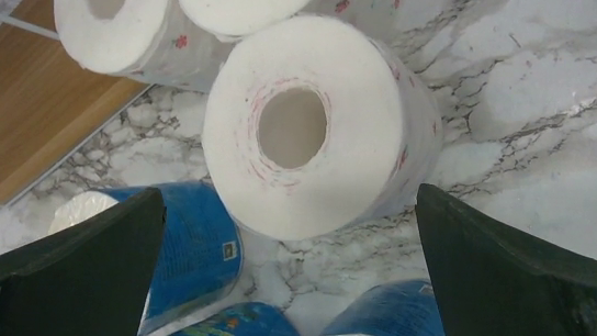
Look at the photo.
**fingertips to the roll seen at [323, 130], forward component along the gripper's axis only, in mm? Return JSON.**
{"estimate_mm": 55}

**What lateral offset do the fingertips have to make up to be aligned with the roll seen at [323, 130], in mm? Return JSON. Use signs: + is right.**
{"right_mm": 15}

